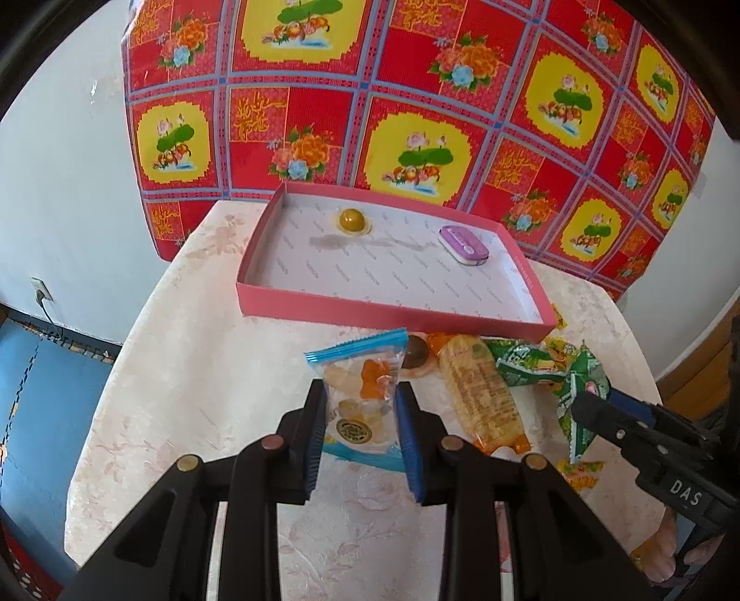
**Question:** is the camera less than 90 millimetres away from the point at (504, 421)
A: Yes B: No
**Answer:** B

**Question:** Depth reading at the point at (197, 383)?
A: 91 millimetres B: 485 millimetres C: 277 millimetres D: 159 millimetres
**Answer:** D

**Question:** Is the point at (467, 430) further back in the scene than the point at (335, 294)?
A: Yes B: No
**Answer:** B

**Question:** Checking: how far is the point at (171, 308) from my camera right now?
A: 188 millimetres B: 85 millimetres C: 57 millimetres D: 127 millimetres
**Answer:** A

